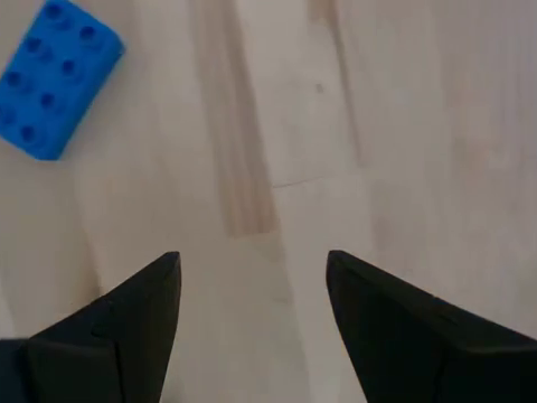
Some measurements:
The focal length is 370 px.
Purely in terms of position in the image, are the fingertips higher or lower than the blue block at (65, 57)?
lower
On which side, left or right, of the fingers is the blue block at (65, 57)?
left
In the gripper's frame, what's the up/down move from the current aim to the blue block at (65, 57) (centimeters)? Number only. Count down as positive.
-6.0
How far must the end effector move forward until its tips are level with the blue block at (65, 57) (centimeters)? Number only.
6.4
